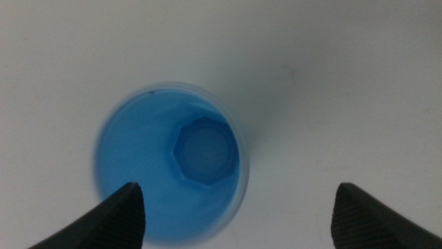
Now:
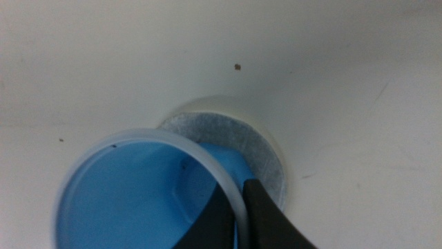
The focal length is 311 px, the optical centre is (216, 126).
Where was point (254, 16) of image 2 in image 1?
out of view
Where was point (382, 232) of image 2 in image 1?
out of view
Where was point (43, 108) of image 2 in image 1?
out of view
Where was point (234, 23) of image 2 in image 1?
out of view
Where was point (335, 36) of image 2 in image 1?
out of view
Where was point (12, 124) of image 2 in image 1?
out of view
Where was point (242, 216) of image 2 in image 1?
on the gripper
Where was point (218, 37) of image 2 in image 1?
out of view
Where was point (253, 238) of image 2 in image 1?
on the gripper
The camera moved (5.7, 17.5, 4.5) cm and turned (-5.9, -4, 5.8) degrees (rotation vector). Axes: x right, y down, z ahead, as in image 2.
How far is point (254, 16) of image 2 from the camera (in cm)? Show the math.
Match in image 1: out of view, so can't triangulate
Depth ≈ 16.0 cm
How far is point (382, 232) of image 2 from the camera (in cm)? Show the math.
Match in image 1: out of view, so can't triangulate
Depth ≈ 15.6 cm
